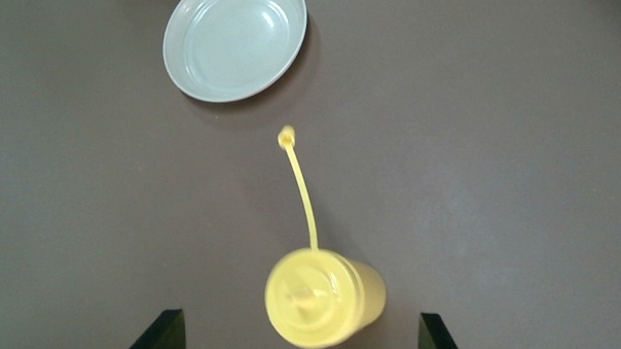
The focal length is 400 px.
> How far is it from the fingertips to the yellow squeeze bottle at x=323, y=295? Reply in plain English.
I'd put it at 0.081 m.
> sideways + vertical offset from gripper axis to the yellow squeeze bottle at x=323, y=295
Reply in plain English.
You'd move 0.007 m to the right and 0.022 m down.
